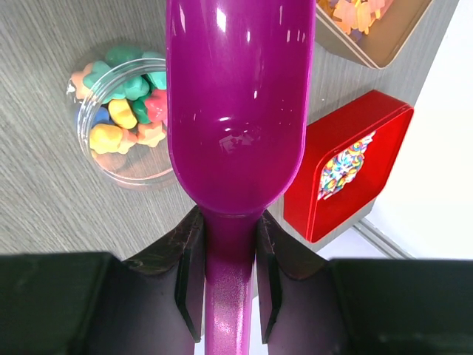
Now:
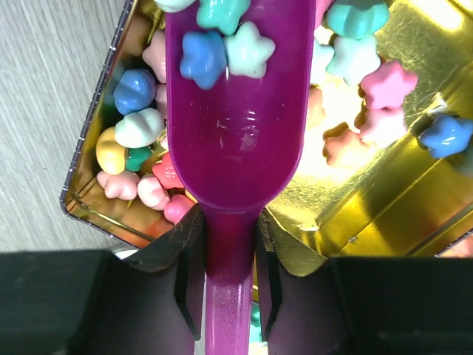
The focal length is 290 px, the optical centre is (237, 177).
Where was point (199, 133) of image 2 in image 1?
moved
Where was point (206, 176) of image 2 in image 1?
moved
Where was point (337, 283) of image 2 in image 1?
on the gripper
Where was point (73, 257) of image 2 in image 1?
on the gripper
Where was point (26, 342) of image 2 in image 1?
on the gripper
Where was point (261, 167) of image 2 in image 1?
moved
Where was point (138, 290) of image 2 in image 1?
on the gripper
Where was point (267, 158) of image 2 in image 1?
moved
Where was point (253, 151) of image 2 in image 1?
moved
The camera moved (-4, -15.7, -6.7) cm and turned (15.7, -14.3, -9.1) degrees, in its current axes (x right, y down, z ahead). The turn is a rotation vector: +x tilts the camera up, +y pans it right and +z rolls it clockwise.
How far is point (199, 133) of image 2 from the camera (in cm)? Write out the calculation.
Match in image 1: it moved, so can't triangulate
Depth ≈ 12.2 cm
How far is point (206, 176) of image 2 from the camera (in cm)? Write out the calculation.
Match in image 1: it moved, so can't triangulate
Depth ≈ 12.0 cm
